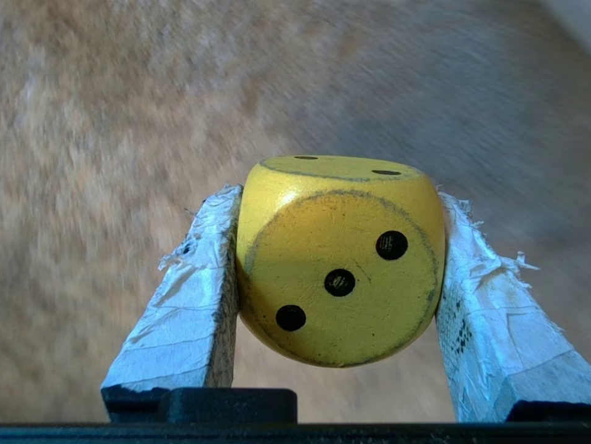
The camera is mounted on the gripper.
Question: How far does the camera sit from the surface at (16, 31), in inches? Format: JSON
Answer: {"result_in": 8.3}

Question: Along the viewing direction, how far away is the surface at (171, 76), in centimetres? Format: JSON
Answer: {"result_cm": 20.3}

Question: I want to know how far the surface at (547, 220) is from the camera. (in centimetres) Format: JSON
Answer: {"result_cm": 19.2}

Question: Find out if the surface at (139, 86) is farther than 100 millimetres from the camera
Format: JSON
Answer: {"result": true}

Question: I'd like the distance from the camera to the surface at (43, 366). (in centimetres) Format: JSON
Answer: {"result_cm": 34.1}

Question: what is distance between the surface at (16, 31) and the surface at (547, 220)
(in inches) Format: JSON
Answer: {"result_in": 11.5}

